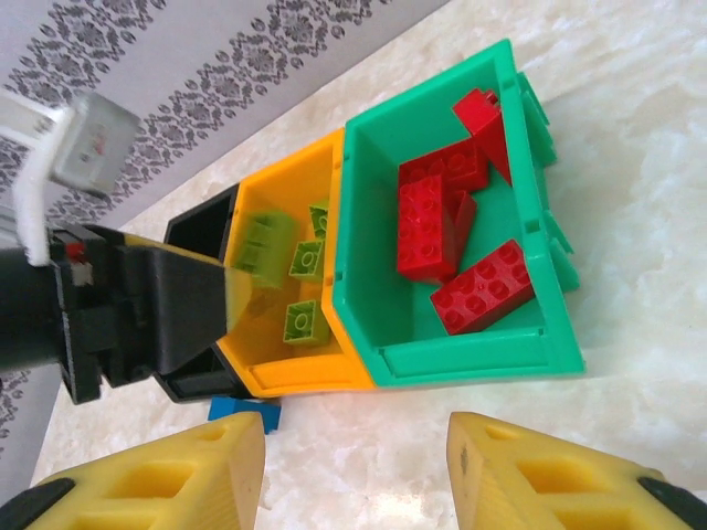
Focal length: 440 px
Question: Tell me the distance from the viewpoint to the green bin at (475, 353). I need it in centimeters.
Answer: 23.0

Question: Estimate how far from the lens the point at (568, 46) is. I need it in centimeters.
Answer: 31.0

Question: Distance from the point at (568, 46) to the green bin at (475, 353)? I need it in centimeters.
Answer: 23.8

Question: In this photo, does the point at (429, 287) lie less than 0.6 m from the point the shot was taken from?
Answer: yes

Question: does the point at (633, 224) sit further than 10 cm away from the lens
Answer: yes

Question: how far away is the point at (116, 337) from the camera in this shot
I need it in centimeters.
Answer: 18.6

